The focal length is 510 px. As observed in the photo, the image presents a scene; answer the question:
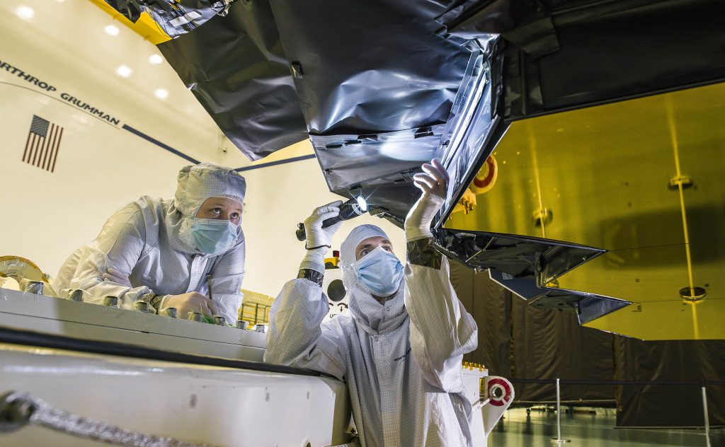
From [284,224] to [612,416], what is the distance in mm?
6936

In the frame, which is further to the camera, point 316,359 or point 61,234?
point 61,234

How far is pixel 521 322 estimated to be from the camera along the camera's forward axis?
788 cm

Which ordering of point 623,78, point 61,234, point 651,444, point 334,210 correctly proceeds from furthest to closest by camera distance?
point 61,234 → point 651,444 → point 334,210 → point 623,78

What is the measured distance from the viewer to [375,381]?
69.7 inches

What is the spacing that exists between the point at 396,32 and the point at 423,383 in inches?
42.8

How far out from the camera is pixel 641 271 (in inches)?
63.3

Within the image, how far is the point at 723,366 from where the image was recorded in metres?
6.76

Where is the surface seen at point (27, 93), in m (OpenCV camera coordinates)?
(-3.89, -1.51, 5.88)

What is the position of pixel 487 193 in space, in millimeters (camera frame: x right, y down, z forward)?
(334, -80, 1356)

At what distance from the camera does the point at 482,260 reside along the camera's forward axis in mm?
1872

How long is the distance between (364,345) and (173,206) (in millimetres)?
1283

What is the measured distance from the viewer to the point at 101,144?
6.74m

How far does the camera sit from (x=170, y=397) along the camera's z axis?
71 cm

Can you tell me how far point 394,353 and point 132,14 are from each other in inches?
52.7

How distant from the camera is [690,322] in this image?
1892 millimetres

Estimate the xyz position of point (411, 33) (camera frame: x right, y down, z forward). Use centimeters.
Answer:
(12, -48, 127)

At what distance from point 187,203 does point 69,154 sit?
483 centimetres

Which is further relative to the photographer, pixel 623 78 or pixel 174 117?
pixel 174 117

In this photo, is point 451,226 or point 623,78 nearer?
point 623,78

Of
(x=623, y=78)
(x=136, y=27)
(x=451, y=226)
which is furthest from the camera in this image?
(x=136, y=27)

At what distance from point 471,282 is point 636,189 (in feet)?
24.0

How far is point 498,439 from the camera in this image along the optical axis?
541 centimetres
